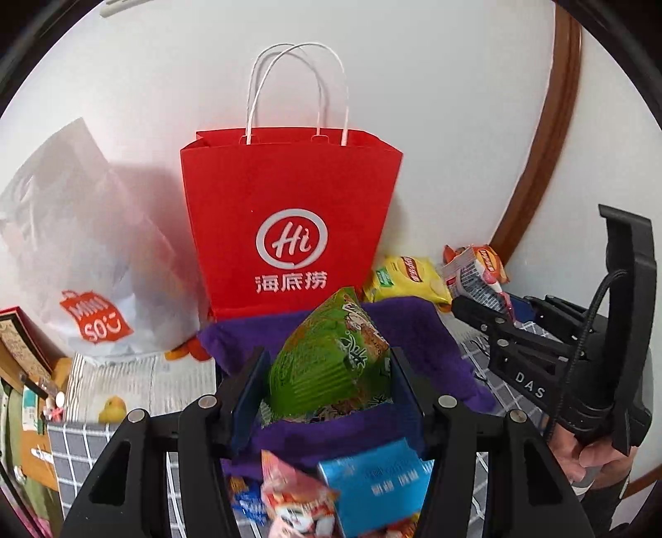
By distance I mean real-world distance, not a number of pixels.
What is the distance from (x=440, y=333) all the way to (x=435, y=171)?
0.932 feet

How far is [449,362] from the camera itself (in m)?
0.330

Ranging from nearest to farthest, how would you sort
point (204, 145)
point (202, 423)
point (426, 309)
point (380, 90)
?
1. point (202, 423)
2. point (204, 145)
3. point (380, 90)
4. point (426, 309)

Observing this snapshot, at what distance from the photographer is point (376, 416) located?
0.945ft

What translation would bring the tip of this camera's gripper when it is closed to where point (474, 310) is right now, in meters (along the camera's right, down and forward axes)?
(0.105, -0.019, 0.028)

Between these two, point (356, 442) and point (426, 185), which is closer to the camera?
point (356, 442)

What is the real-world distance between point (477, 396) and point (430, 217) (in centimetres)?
35.0

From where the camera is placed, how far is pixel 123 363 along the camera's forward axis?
28.3cm

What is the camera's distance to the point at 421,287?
44.6cm

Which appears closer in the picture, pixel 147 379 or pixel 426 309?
pixel 147 379

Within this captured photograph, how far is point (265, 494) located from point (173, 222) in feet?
1.169

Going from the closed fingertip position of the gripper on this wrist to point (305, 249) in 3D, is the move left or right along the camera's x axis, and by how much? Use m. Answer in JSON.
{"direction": "left", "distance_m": 0.027}

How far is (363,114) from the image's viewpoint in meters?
0.292

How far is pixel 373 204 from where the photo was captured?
279 mm

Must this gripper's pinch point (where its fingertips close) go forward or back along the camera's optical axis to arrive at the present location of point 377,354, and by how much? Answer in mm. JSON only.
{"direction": "back", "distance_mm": 32}

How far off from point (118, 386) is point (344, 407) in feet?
1.180

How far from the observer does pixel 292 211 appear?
262 mm

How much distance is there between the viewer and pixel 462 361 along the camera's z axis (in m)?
0.320

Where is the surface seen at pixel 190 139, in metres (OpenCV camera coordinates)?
(-0.171, -0.185, 0.243)

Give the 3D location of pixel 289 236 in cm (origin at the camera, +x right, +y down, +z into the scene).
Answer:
(-4.4, -5.9, 28.5)

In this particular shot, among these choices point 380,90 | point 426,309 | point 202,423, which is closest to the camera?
point 202,423

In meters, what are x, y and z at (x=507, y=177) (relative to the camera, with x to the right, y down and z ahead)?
(0.425, -0.263, 0.447)

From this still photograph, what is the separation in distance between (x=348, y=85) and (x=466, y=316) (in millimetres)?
309

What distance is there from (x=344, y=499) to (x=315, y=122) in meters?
0.425

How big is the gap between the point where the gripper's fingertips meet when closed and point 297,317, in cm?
23.8

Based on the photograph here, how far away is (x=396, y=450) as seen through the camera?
0.210 meters

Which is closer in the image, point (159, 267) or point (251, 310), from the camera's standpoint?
point (159, 267)
